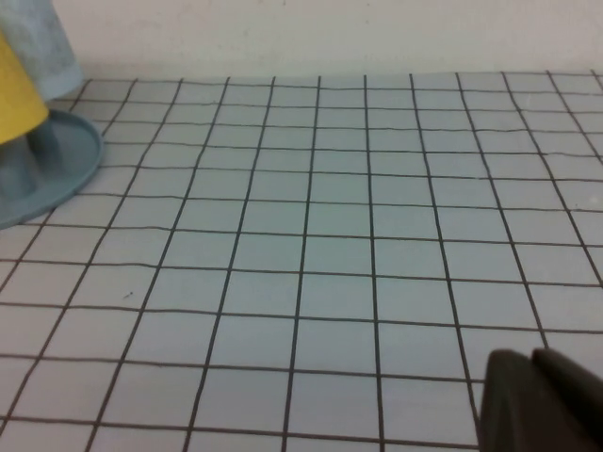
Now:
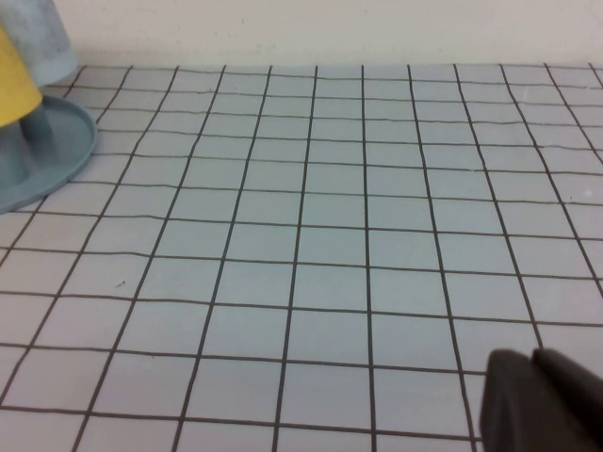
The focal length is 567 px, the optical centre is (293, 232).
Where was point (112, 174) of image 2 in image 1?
[119, 186]
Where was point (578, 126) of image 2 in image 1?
[581, 133]
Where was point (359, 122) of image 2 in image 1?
[363, 132]
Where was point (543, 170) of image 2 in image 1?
[547, 178]
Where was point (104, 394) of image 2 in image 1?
[112, 404]
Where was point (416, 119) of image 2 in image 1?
[420, 127]
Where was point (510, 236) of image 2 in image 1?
[516, 244]
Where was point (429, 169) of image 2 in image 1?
[433, 178]
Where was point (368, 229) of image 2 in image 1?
[374, 238]
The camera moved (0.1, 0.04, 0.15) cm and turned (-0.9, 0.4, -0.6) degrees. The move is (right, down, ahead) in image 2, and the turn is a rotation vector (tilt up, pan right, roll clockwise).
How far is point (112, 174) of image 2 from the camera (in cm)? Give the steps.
Same point in image 1: (119, 186)
Lens distortion: small
Corrected for the turn = (119, 186) rotated by (0.9, -0.4, 0.6) degrees = (115, 175)
Shift in x = 115 − 112 = 3 px, too small to triangulate
Depth by eye ≈ 41.2 cm
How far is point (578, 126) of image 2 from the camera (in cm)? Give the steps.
Same point in image 1: (581, 133)
Lens distortion: small
Corrected for the turn = (581, 133) rotated by (0.9, -0.4, 0.6) degrees = (578, 127)
Shift in y = 127 − 126 = 1 px, too small to triangulate
Depth by eye ≈ 47.5 cm
